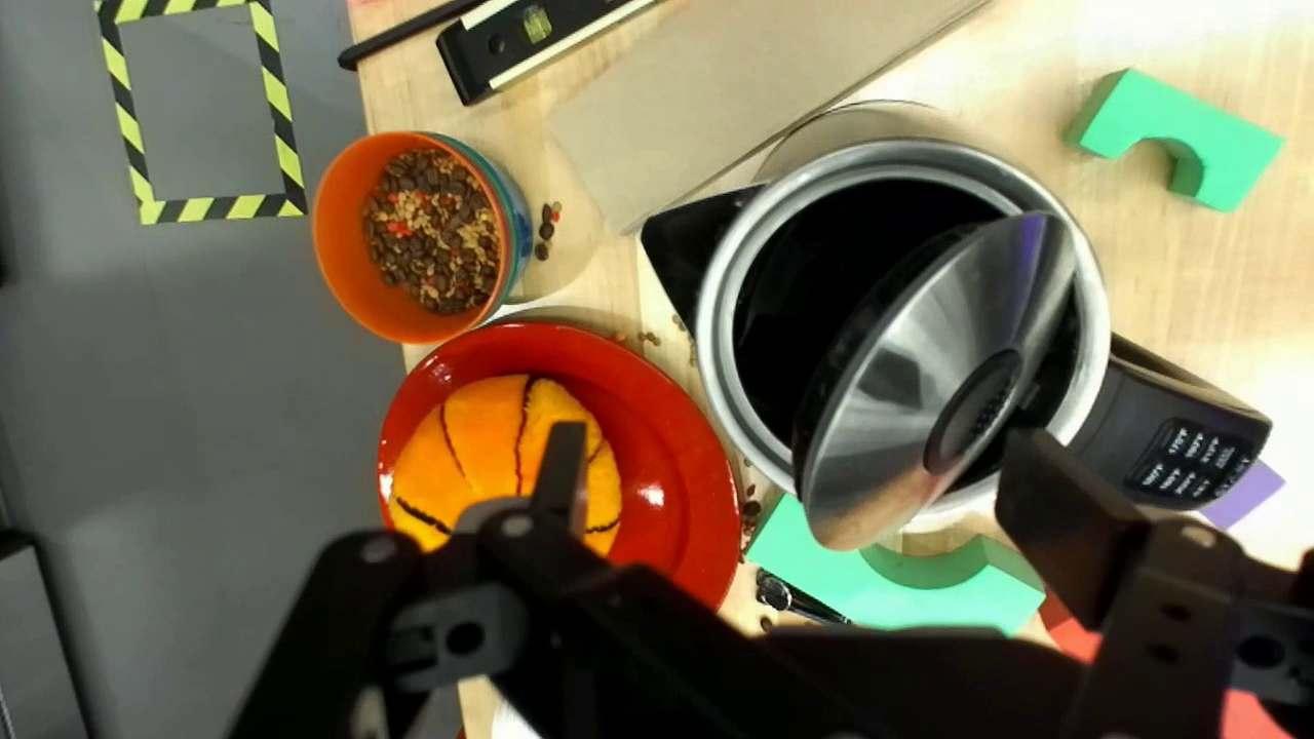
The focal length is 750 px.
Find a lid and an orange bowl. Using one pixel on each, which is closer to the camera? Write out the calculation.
Lid: at (924, 373), depth ≈ 17.1 cm
Orange bowl: at (381, 306), depth ≈ 45.8 cm
Comparison: 17.1 < 45.8
Closer to the camera: lid
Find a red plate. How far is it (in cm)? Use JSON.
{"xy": [678, 535], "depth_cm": 49.9}
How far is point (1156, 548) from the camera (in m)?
0.11
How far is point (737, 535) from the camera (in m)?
0.47
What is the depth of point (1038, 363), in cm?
21.1
